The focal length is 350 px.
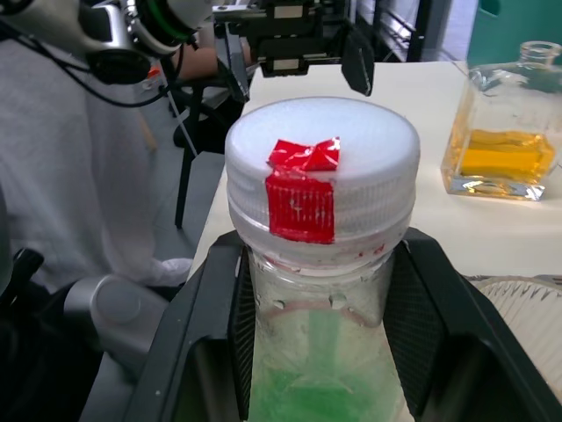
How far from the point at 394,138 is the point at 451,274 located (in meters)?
0.028

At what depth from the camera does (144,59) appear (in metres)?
0.341

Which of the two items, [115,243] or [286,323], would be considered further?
[115,243]

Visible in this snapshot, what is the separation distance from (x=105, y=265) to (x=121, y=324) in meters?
0.571

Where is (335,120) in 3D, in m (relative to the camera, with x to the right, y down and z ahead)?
(0.011, -0.017, 0.068)

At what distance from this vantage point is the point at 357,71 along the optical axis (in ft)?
0.776

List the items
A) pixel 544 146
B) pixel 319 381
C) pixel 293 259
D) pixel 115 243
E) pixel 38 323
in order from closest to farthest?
pixel 293 259 < pixel 319 381 < pixel 544 146 < pixel 38 323 < pixel 115 243

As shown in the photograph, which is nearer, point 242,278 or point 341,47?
point 242,278

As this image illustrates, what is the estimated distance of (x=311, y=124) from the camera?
6.8cm

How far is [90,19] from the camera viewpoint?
0.308m

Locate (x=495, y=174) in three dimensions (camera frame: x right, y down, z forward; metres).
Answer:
(0.215, -0.033, 0.343)

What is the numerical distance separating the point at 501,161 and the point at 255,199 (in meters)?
0.354

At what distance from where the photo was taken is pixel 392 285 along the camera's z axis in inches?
3.06

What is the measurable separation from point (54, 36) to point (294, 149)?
0.346 m

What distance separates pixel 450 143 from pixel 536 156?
0.254 feet

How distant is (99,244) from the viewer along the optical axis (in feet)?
2.854

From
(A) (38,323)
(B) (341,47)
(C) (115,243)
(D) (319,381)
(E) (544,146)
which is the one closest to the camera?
(D) (319,381)

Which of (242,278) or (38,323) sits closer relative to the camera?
(242,278)

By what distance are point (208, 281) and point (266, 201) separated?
2.0 cm

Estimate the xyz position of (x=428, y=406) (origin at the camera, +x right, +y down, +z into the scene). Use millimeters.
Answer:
(28, 38, 66)

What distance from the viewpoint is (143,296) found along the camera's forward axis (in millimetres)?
450

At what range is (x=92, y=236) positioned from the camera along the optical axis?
2.771 feet

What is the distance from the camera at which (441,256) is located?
0.071 m
